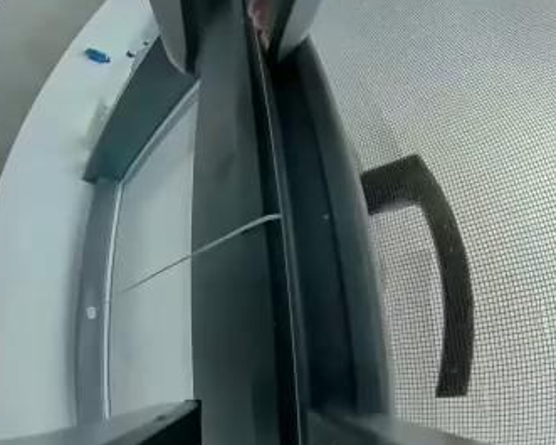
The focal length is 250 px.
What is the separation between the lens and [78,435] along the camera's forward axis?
0.044 m

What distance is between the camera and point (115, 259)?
63.7 cm

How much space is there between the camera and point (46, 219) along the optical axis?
59.1cm

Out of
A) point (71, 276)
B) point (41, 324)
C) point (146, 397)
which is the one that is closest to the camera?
point (146, 397)

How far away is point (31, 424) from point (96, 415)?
18.6 cm

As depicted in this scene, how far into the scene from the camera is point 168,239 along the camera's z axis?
1.559 feet

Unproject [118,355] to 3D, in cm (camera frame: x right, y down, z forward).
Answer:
(-39.9, 31.8, 49.8)

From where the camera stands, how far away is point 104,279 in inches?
24.23

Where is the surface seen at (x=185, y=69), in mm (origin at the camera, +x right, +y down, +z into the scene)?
(-57, -102, 153)

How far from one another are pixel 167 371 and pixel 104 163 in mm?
636

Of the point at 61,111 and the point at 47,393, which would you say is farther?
the point at 61,111

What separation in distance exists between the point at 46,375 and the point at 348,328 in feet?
2.574

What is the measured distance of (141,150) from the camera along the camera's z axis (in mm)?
657

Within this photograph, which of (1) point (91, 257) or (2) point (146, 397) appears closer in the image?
(2) point (146, 397)

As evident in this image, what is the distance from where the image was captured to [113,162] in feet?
2.217

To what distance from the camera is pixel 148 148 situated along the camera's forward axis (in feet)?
2.122

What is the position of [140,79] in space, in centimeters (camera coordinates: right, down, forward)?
(-28.1, -31.8, 48.3)

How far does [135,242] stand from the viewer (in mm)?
574

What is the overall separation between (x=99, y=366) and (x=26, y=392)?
0.719 ft

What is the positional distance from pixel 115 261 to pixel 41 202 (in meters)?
0.315

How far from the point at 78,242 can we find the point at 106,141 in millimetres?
309

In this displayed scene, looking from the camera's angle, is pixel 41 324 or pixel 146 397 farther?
pixel 41 324

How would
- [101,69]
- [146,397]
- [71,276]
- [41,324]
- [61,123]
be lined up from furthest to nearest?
[101,69] → [61,123] → [71,276] → [41,324] → [146,397]
